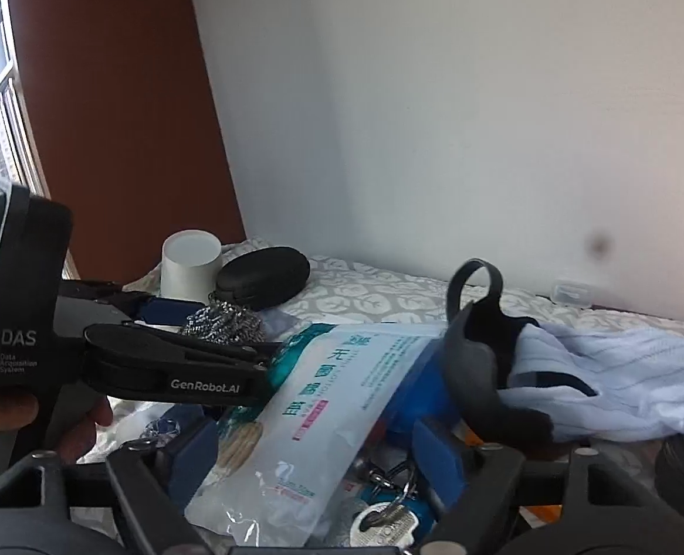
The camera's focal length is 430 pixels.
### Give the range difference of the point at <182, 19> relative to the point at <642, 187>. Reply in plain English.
With the point at <642, 187> set to zero depth, the point at <182, 19> sits at 4.4 inches.

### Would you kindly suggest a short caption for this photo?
Grippers over a cluttered patterned cloth

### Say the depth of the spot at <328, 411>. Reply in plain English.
The photo places the spot at <328, 411> at a depth of 6.5 inches.

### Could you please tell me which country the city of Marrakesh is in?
Marrakesh is in Morocco.

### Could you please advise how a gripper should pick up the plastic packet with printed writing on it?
Pinch it gently by an edge

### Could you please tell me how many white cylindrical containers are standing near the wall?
Just one

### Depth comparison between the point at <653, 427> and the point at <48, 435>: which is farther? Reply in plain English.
Comparing the point at <48, 435> and the point at <653, 427>, the more distant object is the point at <48, 435>.

